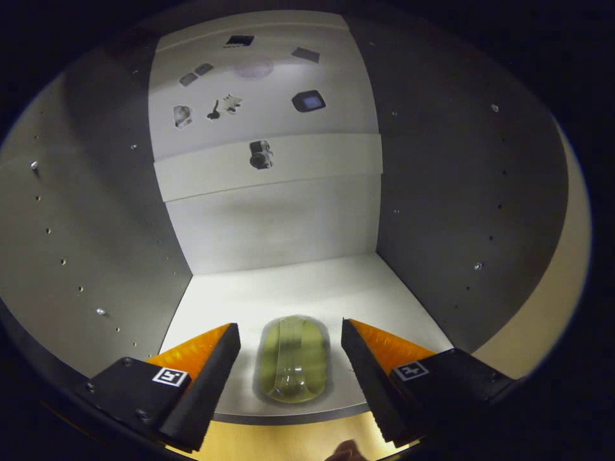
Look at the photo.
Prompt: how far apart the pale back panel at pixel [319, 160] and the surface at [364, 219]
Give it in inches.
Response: 5 inches

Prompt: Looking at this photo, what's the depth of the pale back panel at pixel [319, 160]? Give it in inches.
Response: 11 inches

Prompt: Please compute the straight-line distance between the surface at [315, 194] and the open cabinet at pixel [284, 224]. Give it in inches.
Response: 3 inches

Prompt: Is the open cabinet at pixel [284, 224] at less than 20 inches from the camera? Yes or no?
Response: yes

